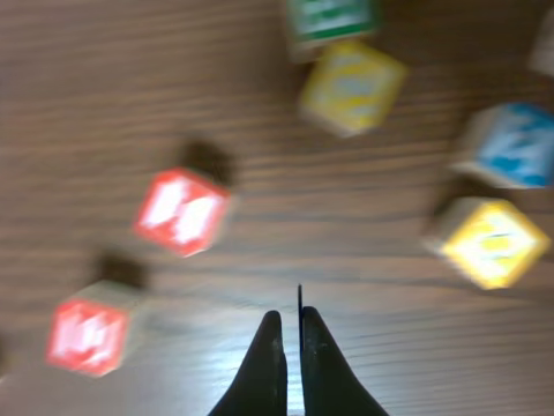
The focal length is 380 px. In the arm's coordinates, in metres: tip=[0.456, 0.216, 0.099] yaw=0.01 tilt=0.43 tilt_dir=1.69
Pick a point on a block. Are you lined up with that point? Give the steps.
Block: at (353, 84)
Where the gripper would land: (292, 271)
Gap right in the picture ~ 0.027 m
Gap up in the picture ~ 0.087 m
Picture right, in the arm's axes = (cos(yaw), sin(yaw)) = (cos(0.01), sin(0.01)) = (1.000, 0.010)
Picture up, in the arm's axes = (-sin(yaw), cos(yaw)) = (-0.010, 1.000)
Move = gap right * picture right + gap up * picture up = 0.027 * (1.000, 0.010) + 0.087 * (-0.010, 1.000) = (0.026, 0.087) m
Target = tip + move = (0.456, 0.216) + (0.026, 0.087) = (0.482, 0.303) m
Length of the move = sqrt(0.026**2 + 0.087**2) = 0.091 m
Lined up (within 0.02 m)? 0.091 >= 0.02, so no
